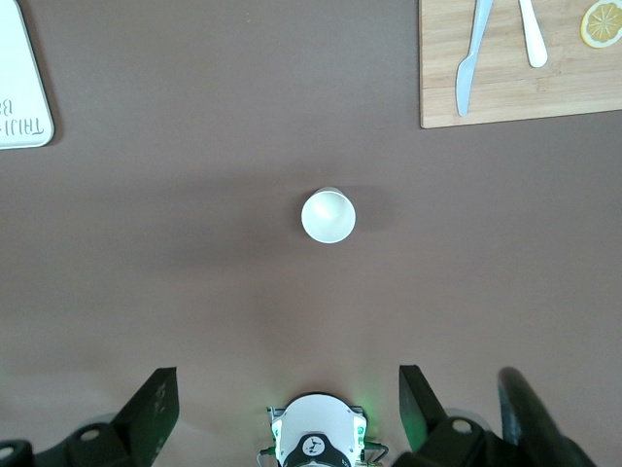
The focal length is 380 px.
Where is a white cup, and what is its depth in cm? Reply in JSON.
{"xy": [328, 214], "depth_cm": 57.4}
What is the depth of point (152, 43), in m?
0.545
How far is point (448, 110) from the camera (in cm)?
55.1
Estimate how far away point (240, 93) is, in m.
0.563
